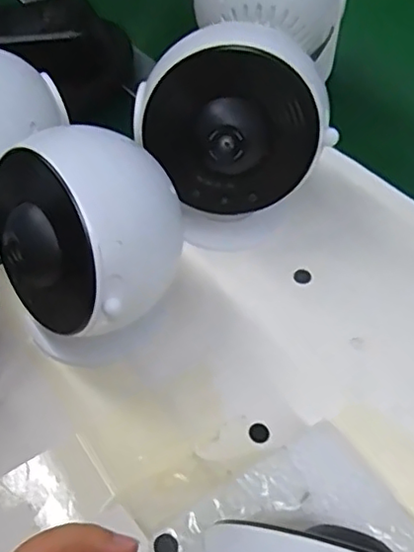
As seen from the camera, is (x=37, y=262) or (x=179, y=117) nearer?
(x=37, y=262)

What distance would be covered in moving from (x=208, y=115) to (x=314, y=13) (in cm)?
15.3

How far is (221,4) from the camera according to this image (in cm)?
42.9

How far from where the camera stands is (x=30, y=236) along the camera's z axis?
293 millimetres

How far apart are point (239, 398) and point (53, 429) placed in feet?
0.332

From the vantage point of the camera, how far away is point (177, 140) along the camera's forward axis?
345 millimetres

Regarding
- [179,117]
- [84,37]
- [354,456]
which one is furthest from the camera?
[84,37]

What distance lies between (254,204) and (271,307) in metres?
0.062

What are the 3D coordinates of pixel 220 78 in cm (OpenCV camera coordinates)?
(0.6, -10.6, 33.0)

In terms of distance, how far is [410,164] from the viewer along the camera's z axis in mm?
1267

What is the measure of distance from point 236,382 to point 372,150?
0.988 meters

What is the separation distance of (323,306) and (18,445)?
19.3 centimetres

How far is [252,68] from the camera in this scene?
1.074 ft

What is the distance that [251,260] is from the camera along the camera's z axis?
0.389 metres

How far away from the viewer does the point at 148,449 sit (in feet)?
1.022

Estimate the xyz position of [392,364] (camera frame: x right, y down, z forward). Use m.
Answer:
(0.099, 0.048, 0.346)

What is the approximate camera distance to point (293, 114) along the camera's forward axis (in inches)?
13.34

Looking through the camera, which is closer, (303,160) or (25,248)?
(25,248)

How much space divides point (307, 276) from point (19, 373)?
0.603 feet

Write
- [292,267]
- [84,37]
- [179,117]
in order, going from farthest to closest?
1. [84,37]
2. [292,267]
3. [179,117]

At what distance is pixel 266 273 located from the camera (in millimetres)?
385

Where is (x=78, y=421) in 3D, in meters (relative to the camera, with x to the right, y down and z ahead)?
(-0.070, 0.079, 0.321)

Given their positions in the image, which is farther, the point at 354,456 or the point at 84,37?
the point at 84,37
